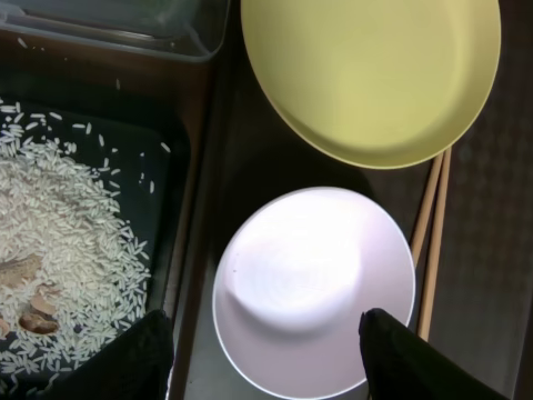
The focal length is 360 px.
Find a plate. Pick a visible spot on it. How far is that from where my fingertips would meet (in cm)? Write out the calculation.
Where the fingertips would meet: at (260, 328), depth ≈ 9.5 cm
Plate: at (317, 265), depth ≈ 24.5 cm
Forward = object depth − fingertip depth = 24.5 − 9.5 = 15.0 cm
Right of the fingertips ≈ 3.7 cm
Down from the fingertips ≈ 1.0 cm
Total distance = √(forward² + right² + down²) = √(15.0² + 3.7² + 1.0²) = 15.5 cm
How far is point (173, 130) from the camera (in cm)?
22.0
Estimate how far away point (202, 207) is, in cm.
22.7
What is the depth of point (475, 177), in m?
0.278
